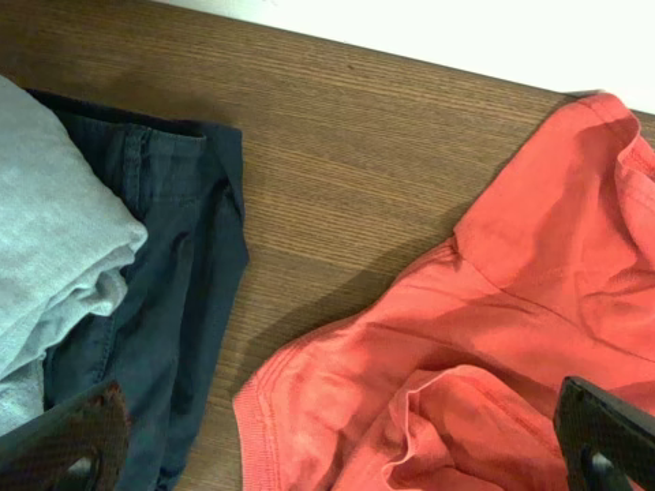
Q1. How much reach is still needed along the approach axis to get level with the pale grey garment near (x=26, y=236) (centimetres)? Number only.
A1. 10.6

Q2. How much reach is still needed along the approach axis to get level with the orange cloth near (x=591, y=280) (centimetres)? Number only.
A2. 17.6

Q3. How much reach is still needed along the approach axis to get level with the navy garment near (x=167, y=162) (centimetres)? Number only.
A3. 16.3

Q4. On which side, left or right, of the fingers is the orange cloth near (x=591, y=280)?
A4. right

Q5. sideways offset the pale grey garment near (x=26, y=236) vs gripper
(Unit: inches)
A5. 5.6 to the left

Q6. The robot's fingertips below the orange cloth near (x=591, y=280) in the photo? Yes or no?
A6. yes

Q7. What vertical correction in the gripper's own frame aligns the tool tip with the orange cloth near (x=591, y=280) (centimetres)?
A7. 7.3 down

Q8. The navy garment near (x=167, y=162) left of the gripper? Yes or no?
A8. yes

